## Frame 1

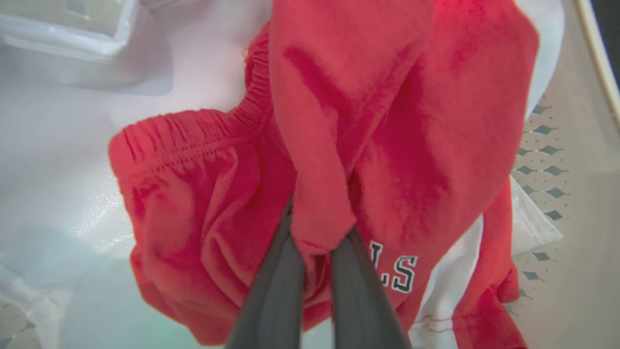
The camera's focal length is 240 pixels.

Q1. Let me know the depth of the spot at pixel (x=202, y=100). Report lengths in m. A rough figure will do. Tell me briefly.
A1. 0.13m from the camera.

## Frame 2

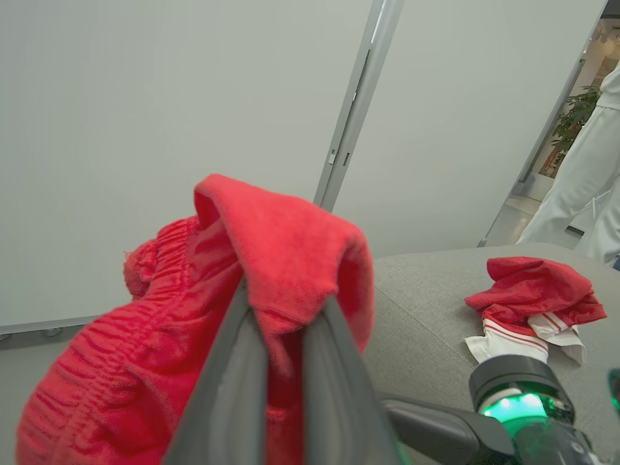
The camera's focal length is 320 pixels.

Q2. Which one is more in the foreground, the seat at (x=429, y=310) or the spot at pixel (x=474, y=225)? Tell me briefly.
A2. The seat at (x=429, y=310) is closer.

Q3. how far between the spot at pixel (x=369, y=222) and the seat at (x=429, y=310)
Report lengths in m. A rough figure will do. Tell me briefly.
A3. Around 0.47m, point to point.

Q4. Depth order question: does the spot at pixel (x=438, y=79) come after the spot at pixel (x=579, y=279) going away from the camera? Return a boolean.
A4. True

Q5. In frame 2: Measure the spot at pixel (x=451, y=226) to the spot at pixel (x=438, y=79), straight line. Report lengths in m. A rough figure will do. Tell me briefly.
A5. It comes to 0.60m.

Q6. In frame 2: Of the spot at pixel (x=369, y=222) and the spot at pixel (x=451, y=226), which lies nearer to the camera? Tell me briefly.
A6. The spot at pixel (x=369, y=222), it seems.

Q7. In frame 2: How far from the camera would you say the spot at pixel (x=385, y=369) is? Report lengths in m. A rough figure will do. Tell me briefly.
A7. Close to 0.51m.

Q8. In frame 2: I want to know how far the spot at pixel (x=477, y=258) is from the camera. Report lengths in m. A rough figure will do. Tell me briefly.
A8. The camera is 0.78m from the spot at pixel (x=477, y=258).

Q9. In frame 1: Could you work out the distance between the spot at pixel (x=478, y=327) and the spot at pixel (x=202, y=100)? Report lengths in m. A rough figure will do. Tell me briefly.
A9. 0.18m

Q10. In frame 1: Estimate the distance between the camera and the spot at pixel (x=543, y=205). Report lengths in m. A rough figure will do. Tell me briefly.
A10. Estimated at 0.14m.

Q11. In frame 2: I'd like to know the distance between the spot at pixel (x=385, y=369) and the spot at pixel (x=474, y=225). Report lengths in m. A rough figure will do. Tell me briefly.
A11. roughly 1.04m

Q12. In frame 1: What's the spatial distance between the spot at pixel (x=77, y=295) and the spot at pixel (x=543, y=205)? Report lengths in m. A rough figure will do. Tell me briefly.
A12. Looks like 0.26m.

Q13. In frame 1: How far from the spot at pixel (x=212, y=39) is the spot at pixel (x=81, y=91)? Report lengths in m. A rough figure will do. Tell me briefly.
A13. The distance is about 0.06m.

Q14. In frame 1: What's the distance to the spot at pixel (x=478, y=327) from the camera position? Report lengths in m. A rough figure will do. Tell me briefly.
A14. Looks like 0.11m.

